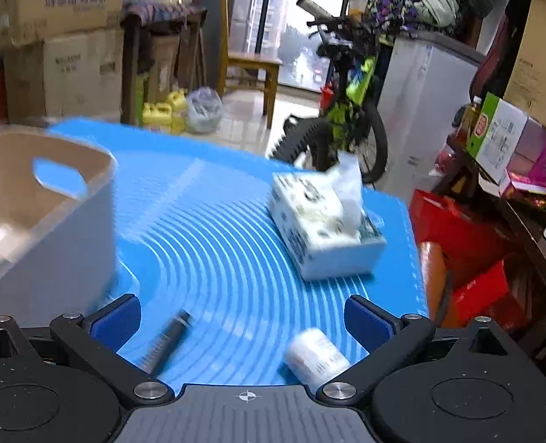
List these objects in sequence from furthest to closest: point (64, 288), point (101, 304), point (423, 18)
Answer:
point (423, 18), point (101, 304), point (64, 288)

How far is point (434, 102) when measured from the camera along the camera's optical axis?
3.687 ft

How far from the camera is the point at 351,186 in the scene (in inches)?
12.16

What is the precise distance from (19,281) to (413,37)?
1.58 meters

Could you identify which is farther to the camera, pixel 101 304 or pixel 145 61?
pixel 145 61

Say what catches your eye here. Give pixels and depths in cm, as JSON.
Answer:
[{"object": "small white bottle", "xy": [317, 354], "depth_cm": 21.6}, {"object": "dark pen", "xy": [169, 341], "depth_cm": 22.5}, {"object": "tissue box", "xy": [324, 230], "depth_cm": 31.3}]

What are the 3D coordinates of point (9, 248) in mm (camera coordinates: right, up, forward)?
(-284, -28, 261)

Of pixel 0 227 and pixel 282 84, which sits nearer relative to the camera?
pixel 0 227

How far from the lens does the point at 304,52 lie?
278.7 centimetres

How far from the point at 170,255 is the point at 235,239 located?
0.251 ft

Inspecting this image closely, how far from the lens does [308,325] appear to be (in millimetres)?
280

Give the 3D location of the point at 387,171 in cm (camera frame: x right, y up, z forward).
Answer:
(52.6, 22.7, 140.0)

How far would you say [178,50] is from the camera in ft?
4.95

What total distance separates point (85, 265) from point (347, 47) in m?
0.74

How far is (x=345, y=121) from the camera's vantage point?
0.90 meters

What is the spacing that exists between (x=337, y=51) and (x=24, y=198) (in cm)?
73.9

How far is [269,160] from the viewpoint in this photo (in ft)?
1.76

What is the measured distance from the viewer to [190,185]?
1.409 feet
